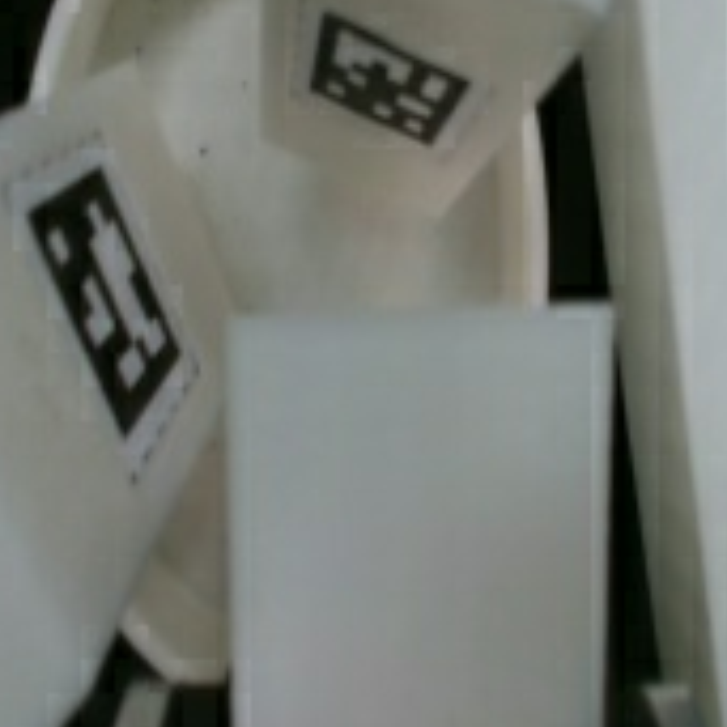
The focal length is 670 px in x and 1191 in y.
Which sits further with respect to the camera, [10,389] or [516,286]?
[516,286]

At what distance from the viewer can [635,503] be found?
17.3 centimetres

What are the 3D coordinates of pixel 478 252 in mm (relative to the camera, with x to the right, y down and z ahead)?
(26, -14, 153)

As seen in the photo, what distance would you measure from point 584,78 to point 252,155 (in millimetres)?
79

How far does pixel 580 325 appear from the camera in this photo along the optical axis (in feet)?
0.215

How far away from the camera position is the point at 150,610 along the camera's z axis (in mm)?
137

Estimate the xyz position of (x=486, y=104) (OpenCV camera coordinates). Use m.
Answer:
(0.017, -0.020, 0.091)

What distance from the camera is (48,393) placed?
3.04 inches

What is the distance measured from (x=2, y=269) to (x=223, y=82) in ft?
0.246

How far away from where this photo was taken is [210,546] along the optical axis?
0.505 ft

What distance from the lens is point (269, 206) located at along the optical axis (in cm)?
14.9

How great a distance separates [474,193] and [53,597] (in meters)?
0.106

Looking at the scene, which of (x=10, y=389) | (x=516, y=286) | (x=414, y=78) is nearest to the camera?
(x=10, y=389)

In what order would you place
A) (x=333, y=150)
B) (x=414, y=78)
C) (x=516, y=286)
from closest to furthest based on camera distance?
(x=414, y=78), (x=333, y=150), (x=516, y=286)

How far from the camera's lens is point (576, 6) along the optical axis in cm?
7.0

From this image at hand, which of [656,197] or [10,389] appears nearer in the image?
[10,389]

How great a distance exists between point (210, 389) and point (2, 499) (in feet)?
0.154

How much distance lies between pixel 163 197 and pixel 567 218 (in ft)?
0.319

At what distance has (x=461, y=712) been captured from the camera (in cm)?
6.9

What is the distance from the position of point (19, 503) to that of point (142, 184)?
49 mm

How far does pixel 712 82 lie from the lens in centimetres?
13.3

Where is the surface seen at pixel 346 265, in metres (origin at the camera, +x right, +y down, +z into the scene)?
(-0.004, -0.012, 0.152)

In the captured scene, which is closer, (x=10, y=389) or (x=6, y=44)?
(x=10, y=389)
